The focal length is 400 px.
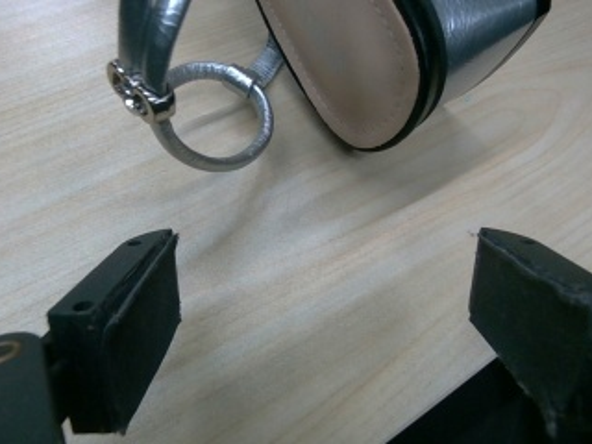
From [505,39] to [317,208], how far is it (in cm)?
7.3

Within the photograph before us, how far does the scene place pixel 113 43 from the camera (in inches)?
6.25

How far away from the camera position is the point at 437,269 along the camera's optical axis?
129 millimetres

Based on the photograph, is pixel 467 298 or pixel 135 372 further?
pixel 467 298

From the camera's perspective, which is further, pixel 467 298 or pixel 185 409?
pixel 467 298

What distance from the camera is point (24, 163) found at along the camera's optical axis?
0.132 metres

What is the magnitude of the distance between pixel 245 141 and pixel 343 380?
3.37 inches

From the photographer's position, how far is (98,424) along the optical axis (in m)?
0.061

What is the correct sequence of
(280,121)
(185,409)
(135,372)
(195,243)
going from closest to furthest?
(135,372) → (185,409) → (195,243) → (280,121)

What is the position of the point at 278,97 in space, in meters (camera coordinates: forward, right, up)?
(0.154, -0.007, 0.048)

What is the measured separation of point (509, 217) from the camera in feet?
0.459

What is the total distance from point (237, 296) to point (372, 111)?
68 millimetres

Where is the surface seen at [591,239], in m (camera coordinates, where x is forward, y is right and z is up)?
(0.139, 0.102, -0.006)

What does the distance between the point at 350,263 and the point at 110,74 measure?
84 millimetres

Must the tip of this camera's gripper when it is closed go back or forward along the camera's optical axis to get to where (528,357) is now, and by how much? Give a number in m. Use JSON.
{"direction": "back", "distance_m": 0.034}

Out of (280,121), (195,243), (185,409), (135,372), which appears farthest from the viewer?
(280,121)

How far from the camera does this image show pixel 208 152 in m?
0.140

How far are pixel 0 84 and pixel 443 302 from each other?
173mm

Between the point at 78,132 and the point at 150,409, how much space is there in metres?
0.096

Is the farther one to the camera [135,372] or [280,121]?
[280,121]

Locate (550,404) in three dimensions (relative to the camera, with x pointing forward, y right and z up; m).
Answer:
(0.073, 0.047, -0.033)

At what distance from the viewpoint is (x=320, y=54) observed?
126mm

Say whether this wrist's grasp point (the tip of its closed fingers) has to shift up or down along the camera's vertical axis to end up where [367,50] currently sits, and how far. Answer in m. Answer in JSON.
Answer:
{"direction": "up", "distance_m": 0.055}

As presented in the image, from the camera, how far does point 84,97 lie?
0.146 meters

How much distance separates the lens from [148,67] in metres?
0.075

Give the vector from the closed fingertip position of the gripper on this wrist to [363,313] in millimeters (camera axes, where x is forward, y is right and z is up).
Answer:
(7, 11, -20)

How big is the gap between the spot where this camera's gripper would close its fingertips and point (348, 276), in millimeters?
17
